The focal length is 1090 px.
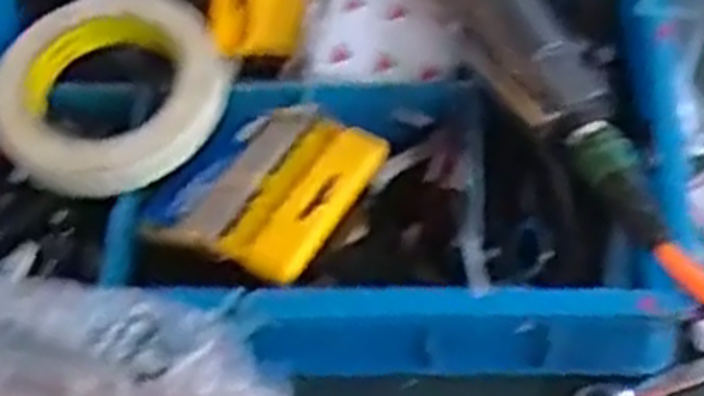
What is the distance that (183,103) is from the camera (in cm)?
55.6

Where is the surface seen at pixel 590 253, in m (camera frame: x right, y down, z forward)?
(0.118, 0.028, 0.529)

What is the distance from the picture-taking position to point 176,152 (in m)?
0.557

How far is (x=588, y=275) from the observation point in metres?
0.529

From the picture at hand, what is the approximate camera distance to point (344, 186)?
0.520 metres

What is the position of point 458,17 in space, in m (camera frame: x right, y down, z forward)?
(0.056, -0.095, 0.566)

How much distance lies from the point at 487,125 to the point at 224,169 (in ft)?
0.446

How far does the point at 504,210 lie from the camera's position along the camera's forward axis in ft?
1.820

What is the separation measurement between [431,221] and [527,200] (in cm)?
5.2

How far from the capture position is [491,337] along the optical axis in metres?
0.516

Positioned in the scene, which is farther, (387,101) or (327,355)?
(387,101)

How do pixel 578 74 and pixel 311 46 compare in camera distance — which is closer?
pixel 578 74

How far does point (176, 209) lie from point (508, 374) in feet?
0.603

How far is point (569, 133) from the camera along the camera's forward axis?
0.508 meters

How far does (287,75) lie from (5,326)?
22.1cm

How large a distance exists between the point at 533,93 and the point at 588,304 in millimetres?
106

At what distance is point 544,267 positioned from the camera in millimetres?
532

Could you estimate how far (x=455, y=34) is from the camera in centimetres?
57.9

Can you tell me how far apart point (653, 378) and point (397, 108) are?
19.2 centimetres

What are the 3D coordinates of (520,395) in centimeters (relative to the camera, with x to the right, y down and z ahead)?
(8.4, 9.8, 53.9)
